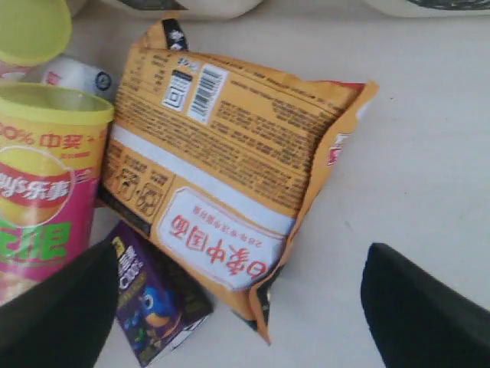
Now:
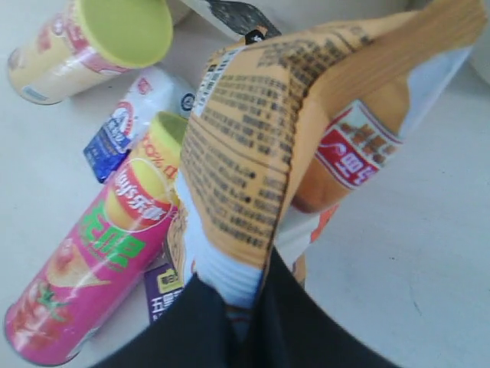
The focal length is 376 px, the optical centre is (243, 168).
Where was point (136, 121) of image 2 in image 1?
hidden
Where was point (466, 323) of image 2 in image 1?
[406, 224]
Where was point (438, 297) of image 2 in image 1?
[379, 210]
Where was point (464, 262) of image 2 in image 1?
[395, 174]
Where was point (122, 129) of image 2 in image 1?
hidden
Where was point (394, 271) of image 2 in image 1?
[340, 197]
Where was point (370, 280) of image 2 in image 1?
[323, 211]
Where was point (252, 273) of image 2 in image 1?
moved
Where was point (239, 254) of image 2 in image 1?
moved
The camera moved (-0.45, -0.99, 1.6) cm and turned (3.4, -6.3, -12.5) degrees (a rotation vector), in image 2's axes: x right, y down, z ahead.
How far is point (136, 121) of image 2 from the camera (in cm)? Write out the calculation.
Match in image 1: hidden, so can't triangulate
Estimated depth: about 29.7 cm
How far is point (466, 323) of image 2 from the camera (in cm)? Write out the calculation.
Match in image 1: (406, 224)
Lens distortion: small
With the camera's turn undone = (406, 224) rotated by (-3.4, 6.3, 12.5) degrees = (440, 292)
Parallax in y = 292 - 323 = -31 px
Pixels from centre = 292 - 168 = 124 px
Depth = (focal length * move down - pixels from centre * move ahead) / parallax = (376 * (-0.99) - 124 * 1.6) / (-31) = (-372.24 - 198.4) / (-31) = -570.64 / (-31) = 18.4 cm
